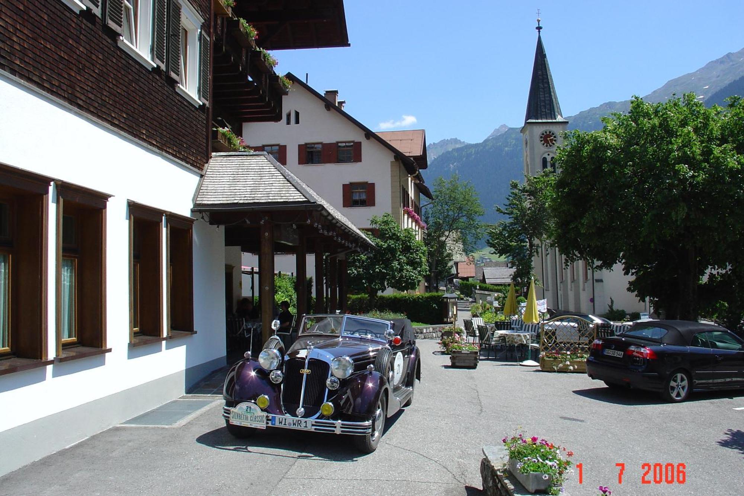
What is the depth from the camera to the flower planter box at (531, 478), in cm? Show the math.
Edges: (507, 464), (550, 484)
Physical span parallel to the image plane ≈ 36.0 cm
Span in the image = √((550 - 507)² + (484 - 464)²) = 47 px
Focal length ≈ 630 px
Distance from the camera = focal length × physical span / span in the image = 630 × 36.0 / 47 = 482.6 cm
